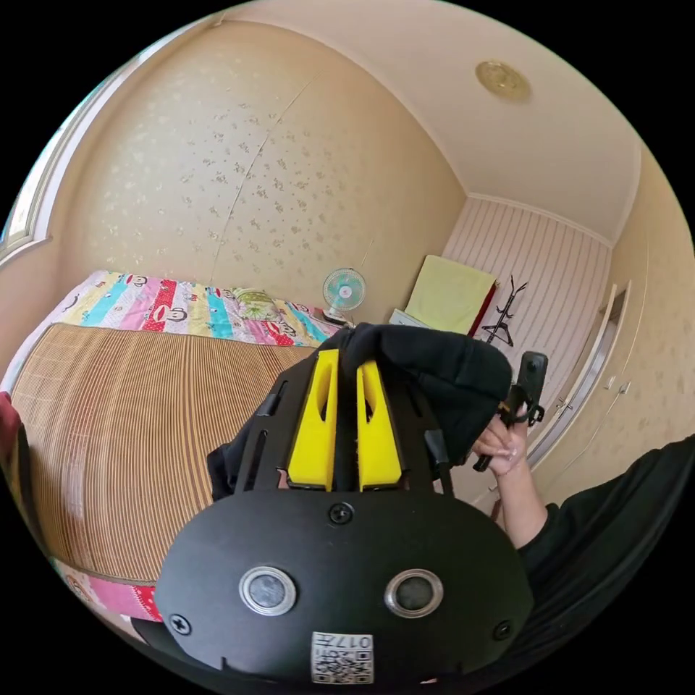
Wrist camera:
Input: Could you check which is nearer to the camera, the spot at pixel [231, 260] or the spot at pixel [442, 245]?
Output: The spot at pixel [231, 260].
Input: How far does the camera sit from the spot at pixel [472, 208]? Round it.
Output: 2.3 m.
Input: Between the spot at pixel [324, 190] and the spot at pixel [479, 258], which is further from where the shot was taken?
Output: The spot at pixel [479, 258].
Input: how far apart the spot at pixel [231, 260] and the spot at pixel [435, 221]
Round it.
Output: 2.6 m.
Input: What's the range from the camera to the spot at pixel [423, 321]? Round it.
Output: 2.7 m.
